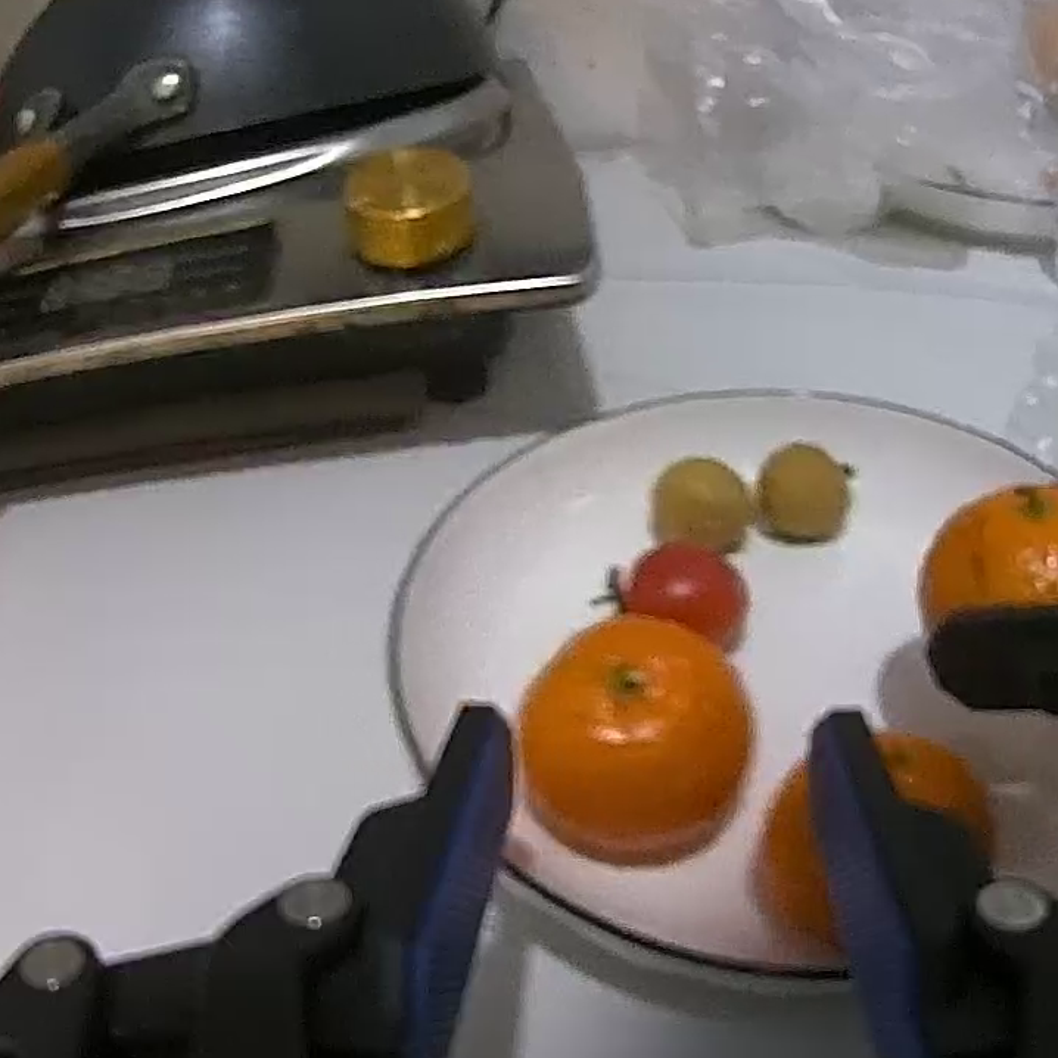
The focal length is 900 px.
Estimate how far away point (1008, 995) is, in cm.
6.8
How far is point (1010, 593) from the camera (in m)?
0.147
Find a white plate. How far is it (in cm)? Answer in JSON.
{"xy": [500, 585], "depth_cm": 21.4}
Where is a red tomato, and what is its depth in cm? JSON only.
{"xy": [688, 585], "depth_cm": 19.7}
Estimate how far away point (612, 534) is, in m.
0.240
